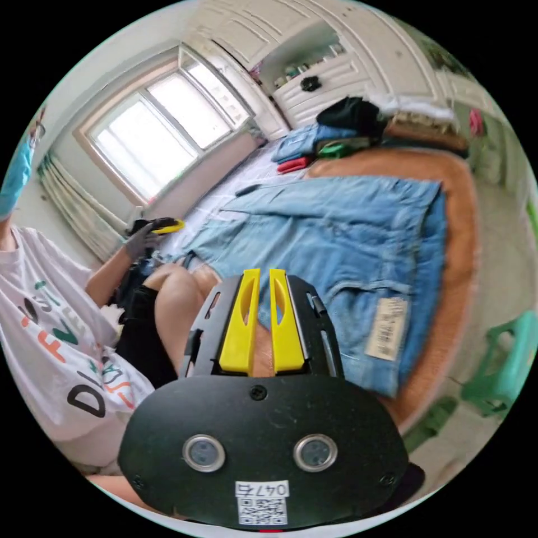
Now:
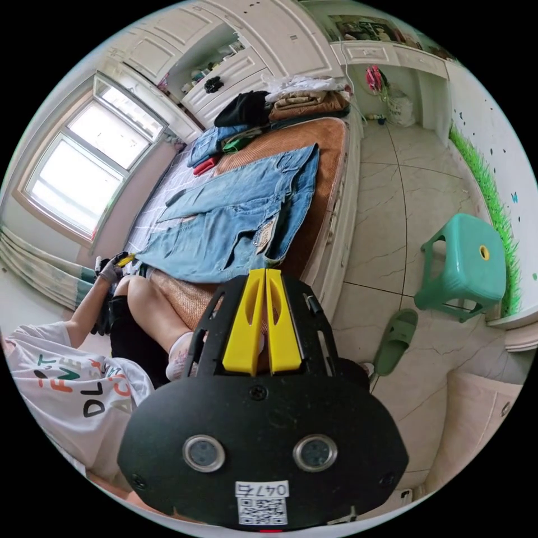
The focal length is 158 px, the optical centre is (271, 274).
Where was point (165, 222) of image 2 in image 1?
[230, 212]
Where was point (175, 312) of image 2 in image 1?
hidden
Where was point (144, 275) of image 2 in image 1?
[187, 266]
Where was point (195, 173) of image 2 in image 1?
[278, 170]
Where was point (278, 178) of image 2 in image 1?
[398, 209]
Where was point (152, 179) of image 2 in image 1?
[226, 165]
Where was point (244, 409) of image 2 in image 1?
on the gripper
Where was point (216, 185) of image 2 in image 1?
[303, 190]
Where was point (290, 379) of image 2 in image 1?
on the gripper
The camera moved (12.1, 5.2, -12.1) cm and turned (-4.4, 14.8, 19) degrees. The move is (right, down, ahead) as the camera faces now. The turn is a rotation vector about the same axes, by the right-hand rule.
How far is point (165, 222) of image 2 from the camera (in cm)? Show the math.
Same point in image 1: (230, 212)
Lens distortion: too large to triangulate
Estimated depth: about 81.9 cm
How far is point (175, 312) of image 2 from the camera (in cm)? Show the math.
Same point in image 1: hidden, so can't triangulate
Estimated depth: about 42.3 cm
